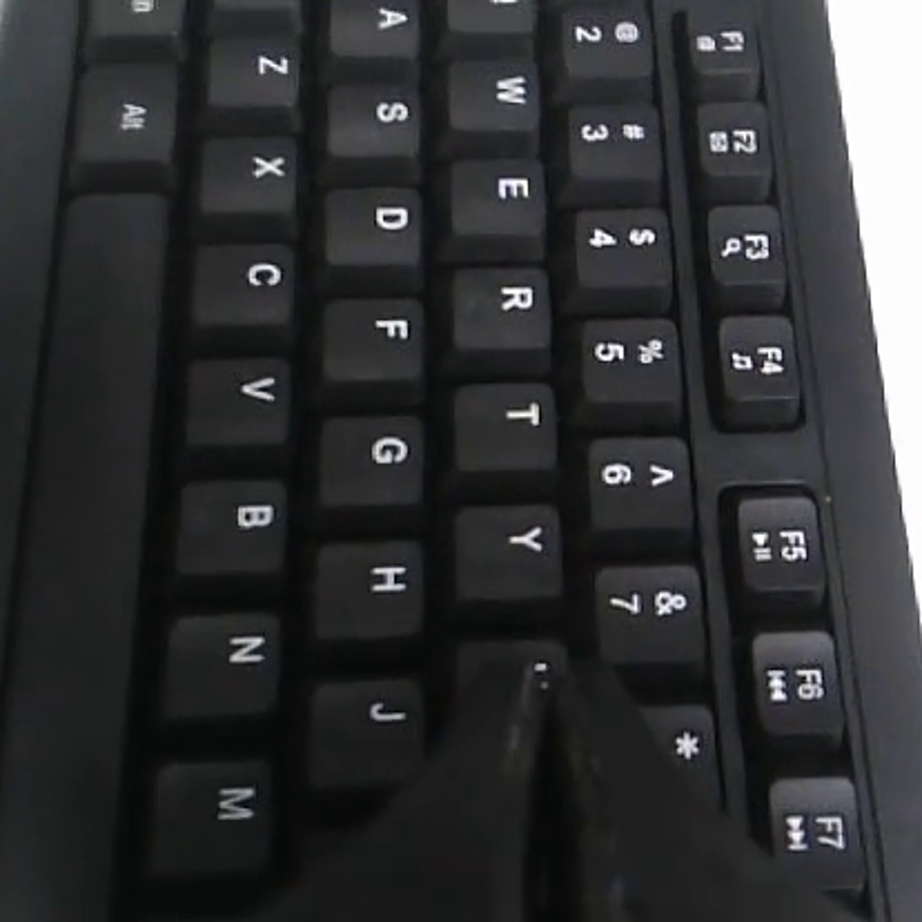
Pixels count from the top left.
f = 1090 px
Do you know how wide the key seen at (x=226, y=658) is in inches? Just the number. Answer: 0.6
